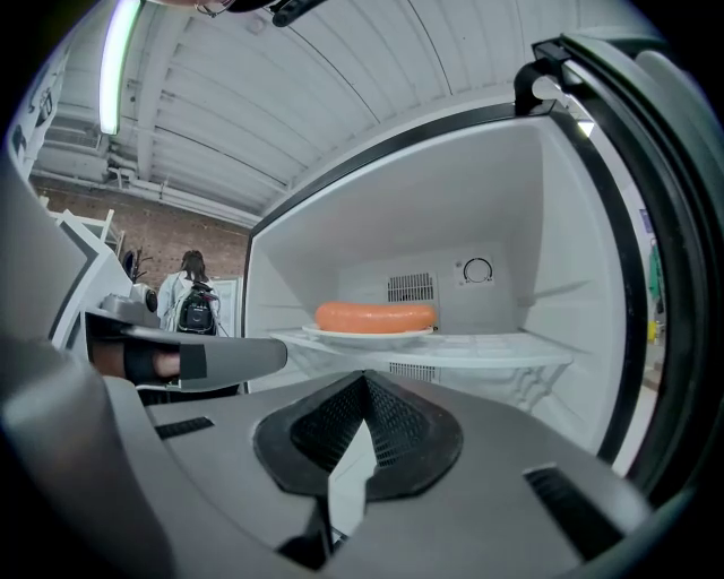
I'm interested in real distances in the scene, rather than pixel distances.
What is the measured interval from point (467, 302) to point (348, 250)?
8.37 inches

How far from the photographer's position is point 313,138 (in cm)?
141.1

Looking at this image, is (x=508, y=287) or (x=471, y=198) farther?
(x=508, y=287)

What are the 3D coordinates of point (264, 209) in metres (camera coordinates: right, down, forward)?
(-1.640, -1.301, 2.449)

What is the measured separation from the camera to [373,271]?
1.150 ft

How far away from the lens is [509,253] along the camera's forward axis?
0.203 meters

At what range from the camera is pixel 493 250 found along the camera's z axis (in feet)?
0.746

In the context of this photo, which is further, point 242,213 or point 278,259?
point 242,213

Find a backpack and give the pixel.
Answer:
[195,299]

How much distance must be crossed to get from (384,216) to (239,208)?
3390 mm

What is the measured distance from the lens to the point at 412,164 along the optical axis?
0.375ft

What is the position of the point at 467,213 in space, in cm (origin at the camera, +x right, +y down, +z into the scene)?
(11.6, -8.4, 16.4)

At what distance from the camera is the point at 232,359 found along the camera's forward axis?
80 millimetres

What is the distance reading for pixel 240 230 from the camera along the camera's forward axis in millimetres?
2391

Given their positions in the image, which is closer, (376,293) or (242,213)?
(376,293)

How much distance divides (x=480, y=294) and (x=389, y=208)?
0.192 metres

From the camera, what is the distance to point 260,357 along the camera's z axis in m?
0.095

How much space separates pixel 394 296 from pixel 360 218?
17.4cm
